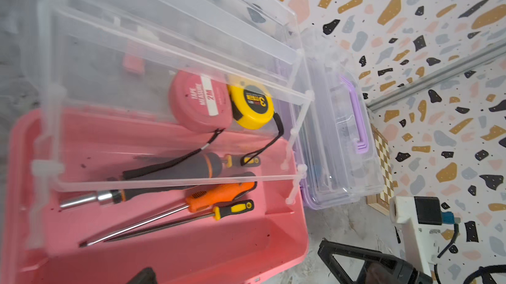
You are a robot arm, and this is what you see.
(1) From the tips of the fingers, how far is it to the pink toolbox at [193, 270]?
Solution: About 183 millimetres.
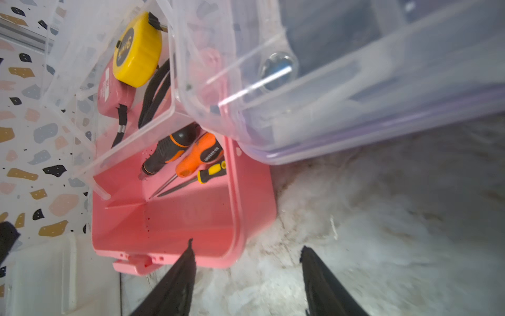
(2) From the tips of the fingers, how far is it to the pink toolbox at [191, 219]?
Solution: About 171 millimetres.
